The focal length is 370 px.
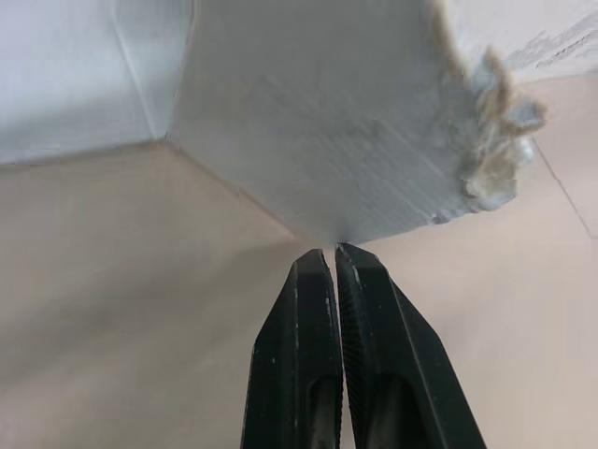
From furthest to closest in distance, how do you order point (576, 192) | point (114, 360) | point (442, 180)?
point (576, 192) → point (114, 360) → point (442, 180)

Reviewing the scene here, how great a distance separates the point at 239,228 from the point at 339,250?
0.04 m

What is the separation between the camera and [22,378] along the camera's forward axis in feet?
0.26

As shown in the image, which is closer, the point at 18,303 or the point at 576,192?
the point at 18,303

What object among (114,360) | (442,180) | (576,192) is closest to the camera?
(442,180)

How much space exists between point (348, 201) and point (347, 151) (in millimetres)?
18

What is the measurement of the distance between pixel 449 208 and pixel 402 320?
2.4 cm

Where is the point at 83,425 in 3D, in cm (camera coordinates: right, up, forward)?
(-4.9, -4.5, 8.2)

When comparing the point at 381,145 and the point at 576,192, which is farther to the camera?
the point at 576,192

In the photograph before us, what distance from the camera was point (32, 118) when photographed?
0.09 meters

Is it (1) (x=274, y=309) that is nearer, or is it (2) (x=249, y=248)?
(1) (x=274, y=309)

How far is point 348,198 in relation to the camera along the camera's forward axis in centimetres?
8.5

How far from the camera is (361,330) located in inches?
2.57

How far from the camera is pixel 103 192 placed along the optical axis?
95mm

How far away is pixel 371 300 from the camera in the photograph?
0.07 metres

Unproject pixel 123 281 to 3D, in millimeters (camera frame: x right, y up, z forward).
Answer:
(-44, -14, 92)

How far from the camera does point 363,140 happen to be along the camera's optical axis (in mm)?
68

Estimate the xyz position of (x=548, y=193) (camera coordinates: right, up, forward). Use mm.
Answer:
(133, 18, 194)

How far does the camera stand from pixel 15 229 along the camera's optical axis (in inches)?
3.36

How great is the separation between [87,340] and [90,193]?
37mm

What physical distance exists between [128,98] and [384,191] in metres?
0.07

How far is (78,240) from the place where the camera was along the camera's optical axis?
0.09 m
